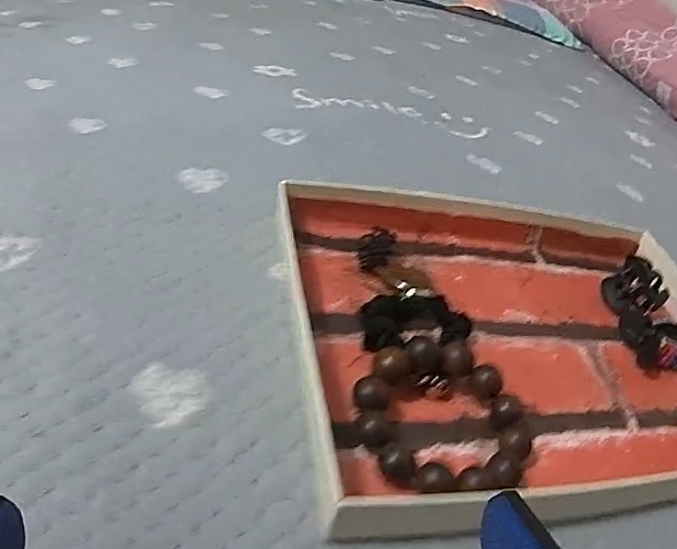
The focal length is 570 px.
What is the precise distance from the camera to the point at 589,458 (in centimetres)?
28.4

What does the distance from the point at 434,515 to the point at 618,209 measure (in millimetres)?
475

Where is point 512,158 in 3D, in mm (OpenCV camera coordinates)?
(195, -131, 606)

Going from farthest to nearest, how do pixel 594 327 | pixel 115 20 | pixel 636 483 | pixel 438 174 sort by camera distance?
1. pixel 115 20
2. pixel 438 174
3. pixel 594 327
4. pixel 636 483

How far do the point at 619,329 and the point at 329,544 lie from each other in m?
0.274

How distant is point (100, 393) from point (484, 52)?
3.413 ft

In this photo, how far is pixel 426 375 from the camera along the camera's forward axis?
0.944 ft

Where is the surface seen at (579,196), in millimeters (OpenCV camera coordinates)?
(258, -88, 567)

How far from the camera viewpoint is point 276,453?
251 mm

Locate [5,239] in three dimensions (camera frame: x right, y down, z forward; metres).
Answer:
(-0.220, -0.029, 0.333)

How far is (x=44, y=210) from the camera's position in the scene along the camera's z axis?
0.367 metres

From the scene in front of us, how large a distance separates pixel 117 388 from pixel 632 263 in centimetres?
36.6

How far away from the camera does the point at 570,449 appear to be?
0.938 feet

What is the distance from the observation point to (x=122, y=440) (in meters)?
0.237

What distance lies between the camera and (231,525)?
0.710ft

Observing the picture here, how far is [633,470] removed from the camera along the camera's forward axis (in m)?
0.283

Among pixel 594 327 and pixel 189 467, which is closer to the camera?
pixel 189 467

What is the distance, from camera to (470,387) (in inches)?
11.42

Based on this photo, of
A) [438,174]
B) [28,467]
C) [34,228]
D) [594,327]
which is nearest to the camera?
[28,467]

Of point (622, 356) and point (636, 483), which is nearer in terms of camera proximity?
point (636, 483)

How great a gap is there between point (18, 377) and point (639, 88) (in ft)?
4.724

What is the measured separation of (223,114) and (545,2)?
4.763ft
